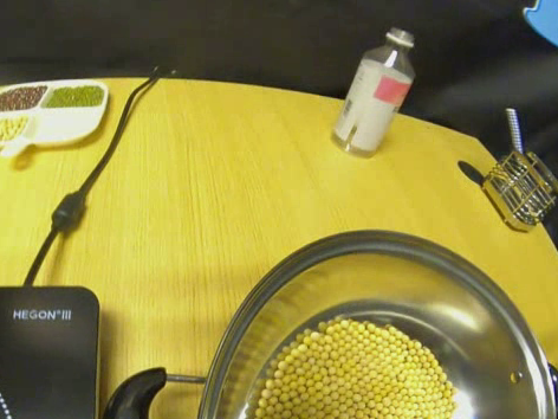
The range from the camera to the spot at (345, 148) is 47 centimeters.
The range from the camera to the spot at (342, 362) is 25 centimeters.
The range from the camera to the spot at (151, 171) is 34 centimeters.
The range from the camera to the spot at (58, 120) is 35 centimeters.
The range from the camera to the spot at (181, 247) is 29 centimeters.
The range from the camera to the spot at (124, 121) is 39 centimeters.
